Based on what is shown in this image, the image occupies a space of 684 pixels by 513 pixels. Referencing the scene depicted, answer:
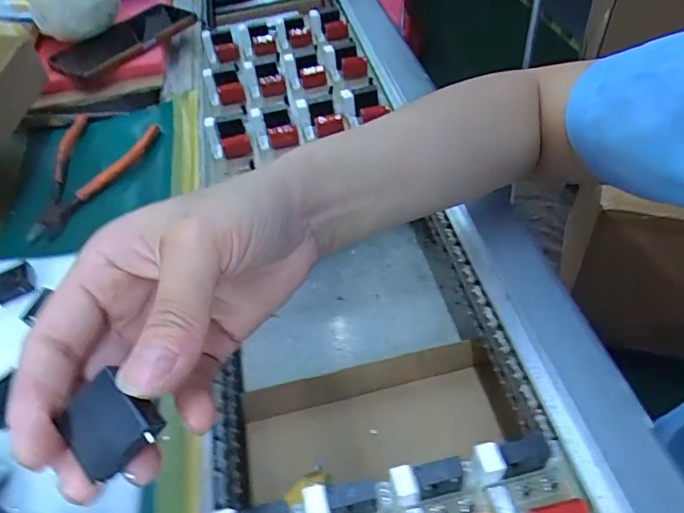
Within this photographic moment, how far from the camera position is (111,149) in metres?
0.477

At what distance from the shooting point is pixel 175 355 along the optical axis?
0.528 feet

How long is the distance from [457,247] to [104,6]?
1.613 ft

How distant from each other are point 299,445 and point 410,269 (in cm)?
20.2

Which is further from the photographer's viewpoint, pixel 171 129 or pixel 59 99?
pixel 59 99

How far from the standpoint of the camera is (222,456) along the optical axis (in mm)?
293

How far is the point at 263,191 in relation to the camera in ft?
0.637

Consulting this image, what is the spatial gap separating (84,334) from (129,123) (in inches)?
15.40

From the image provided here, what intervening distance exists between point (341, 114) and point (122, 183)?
0.720 ft

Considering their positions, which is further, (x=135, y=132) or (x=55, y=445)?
(x=135, y=132)

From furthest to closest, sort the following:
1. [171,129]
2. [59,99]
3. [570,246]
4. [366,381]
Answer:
[570,246] → [59,99] → [171,129] → [366,381]

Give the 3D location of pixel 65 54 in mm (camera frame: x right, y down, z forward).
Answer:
(-339, -248, 612)

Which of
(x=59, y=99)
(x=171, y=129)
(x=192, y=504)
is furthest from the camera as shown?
(x=59, y=99)

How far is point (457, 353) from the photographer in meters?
0.406

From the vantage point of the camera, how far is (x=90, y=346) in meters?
0.177

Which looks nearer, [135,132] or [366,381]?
[366,381]

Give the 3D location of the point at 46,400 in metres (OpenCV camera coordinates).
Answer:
(-0.092, 0.045, 0.155)

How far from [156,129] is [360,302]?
263 millimetres

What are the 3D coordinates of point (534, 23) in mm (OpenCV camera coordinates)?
(539, -655, 1404)

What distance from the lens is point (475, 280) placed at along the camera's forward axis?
14.04 inches

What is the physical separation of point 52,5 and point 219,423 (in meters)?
0.520

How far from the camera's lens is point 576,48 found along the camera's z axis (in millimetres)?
2377

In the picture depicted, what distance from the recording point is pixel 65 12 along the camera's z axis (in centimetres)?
56.0
